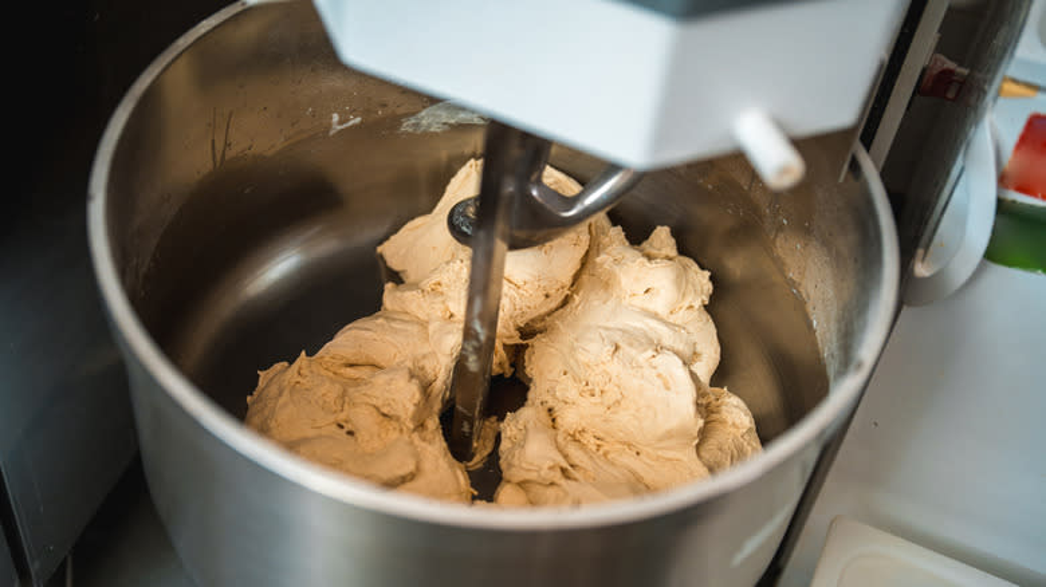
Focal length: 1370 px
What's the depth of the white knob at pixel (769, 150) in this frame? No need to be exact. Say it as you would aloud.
Fifty-seven centimetres
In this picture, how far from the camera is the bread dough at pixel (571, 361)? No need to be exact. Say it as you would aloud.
Eighty-eight centimetres
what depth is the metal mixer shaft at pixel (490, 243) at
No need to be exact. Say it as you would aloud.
Seventy-four centimetres
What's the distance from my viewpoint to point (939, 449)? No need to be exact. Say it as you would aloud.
Eighty-eight centimetres
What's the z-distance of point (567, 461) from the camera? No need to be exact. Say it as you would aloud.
Eighty-three centimetres
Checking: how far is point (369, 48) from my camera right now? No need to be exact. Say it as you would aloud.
Sixty-one centimetres
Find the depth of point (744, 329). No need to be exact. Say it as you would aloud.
Ninety-four centimetres
